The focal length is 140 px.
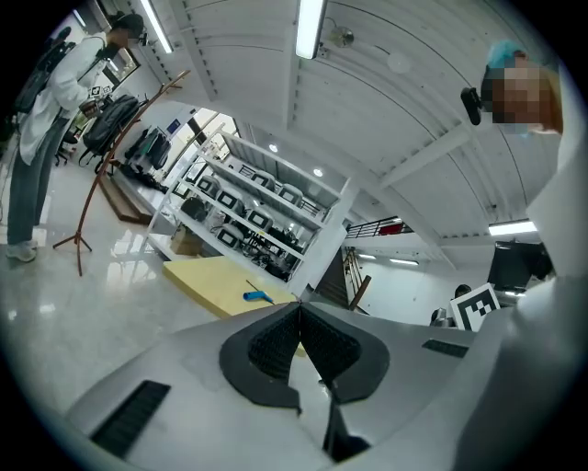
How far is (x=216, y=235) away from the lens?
1.595 m

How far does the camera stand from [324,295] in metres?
4.310

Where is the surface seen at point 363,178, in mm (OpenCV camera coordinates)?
(1128, -963, 2149)

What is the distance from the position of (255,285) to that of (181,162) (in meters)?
6.269

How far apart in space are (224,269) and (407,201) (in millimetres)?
3065

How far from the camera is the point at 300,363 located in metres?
0.376

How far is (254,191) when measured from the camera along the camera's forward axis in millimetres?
1888

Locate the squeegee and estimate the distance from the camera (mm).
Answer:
[258, 295], 590 mm

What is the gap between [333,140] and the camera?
6.734 ft

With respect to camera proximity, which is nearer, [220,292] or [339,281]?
[220,292]

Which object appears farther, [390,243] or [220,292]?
[390,243]

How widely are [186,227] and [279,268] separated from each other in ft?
4.255

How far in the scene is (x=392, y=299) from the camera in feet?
13.116

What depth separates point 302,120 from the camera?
1944mm

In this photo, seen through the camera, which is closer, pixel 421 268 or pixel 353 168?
pixel 353 168

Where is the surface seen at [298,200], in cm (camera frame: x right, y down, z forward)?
(0.9, -42.4, 164.3)

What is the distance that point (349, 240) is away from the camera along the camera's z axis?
6889 millimetres

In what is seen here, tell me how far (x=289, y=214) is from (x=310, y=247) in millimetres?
571
